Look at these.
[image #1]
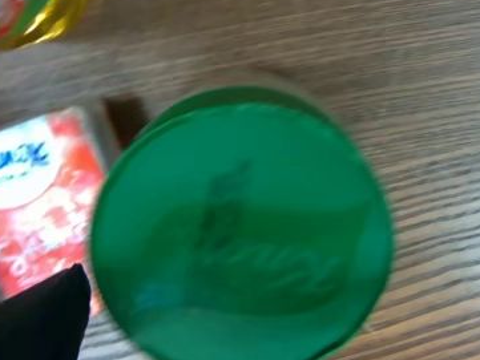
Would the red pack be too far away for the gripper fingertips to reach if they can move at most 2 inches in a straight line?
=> yes
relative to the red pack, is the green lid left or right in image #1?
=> right
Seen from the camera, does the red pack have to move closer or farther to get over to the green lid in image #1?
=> closer
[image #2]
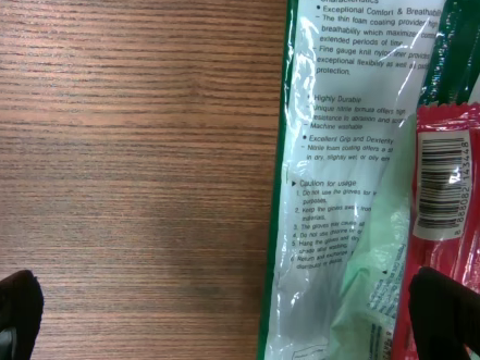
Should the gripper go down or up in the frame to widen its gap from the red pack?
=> down
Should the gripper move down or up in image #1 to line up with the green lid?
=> up
